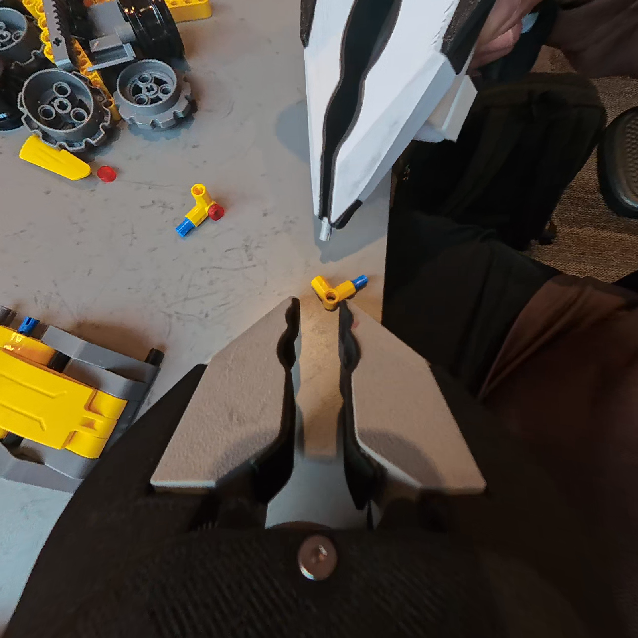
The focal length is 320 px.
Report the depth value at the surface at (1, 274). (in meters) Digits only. 0.157
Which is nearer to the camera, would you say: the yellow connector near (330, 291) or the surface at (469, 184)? yellow connector near (330, 291)
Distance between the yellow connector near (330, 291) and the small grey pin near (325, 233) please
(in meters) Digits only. 0.026
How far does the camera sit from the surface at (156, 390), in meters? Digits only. 0.144
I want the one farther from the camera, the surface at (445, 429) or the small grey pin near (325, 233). small grey pin near (325, 233)
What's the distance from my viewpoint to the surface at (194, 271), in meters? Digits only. 0.160
